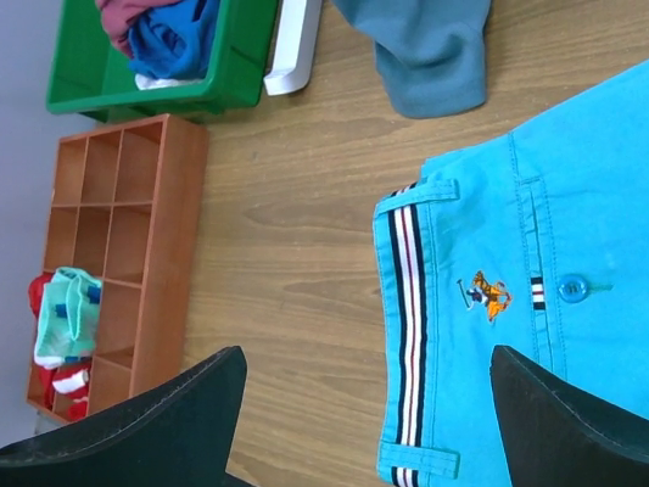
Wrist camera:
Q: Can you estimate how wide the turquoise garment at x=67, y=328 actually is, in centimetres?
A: ~6.0 centimetres
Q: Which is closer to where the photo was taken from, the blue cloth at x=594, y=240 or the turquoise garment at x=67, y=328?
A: the blue cloth
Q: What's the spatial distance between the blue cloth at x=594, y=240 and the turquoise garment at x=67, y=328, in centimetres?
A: ~52.2 centimetres
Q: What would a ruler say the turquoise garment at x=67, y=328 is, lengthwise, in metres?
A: ~0.106 metres
